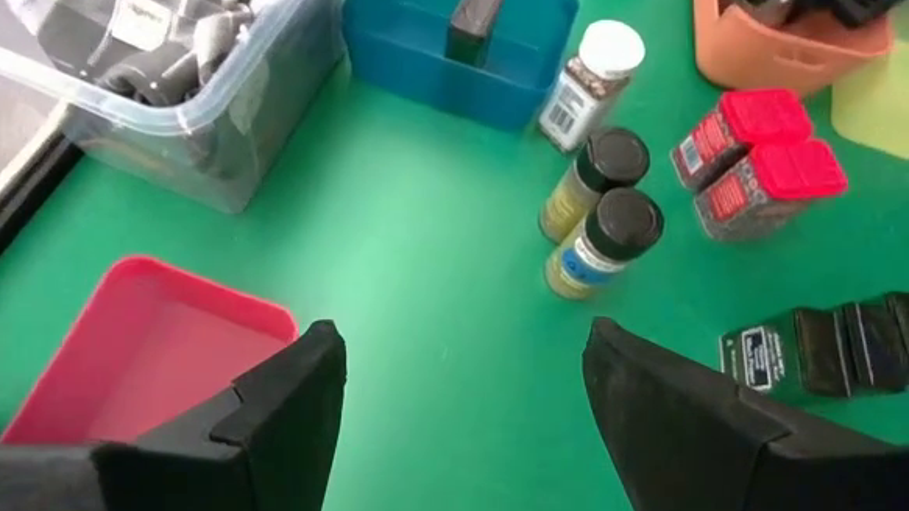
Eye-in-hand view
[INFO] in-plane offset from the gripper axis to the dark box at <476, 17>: Right by 3.6 centimetres, then up by 9.9 centimetres.
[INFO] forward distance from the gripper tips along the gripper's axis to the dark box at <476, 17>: 34.0 centimetres.
